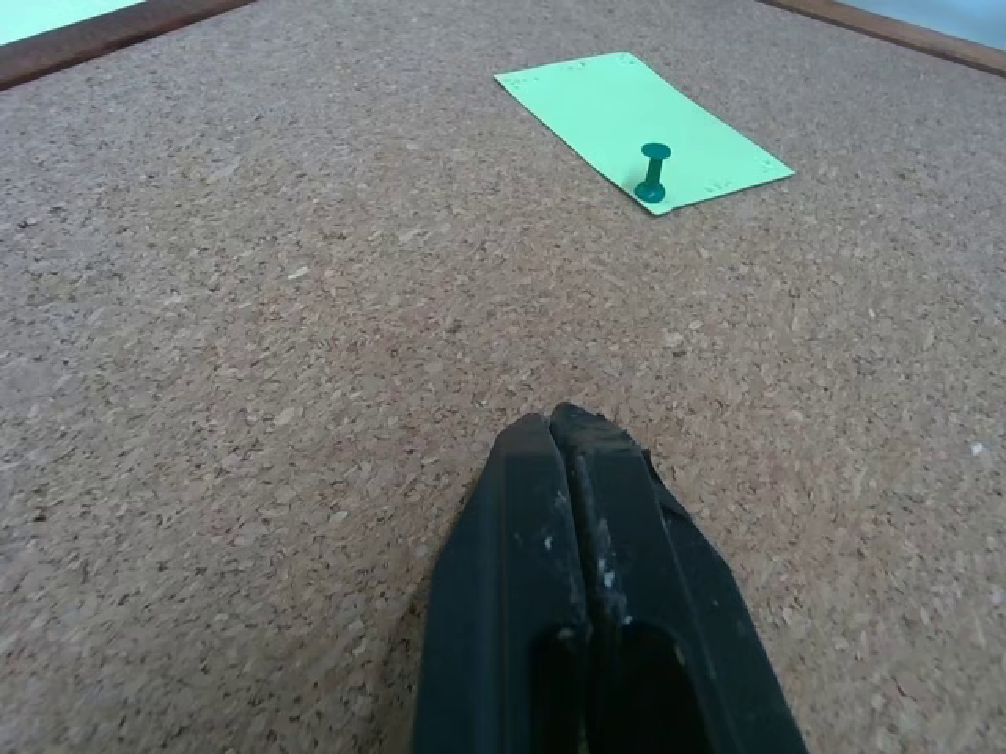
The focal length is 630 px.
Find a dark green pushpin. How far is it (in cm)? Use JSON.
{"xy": [651, 170], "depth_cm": 14.9}
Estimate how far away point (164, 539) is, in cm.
9.1
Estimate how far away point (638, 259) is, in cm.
13.9
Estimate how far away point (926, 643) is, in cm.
9.1
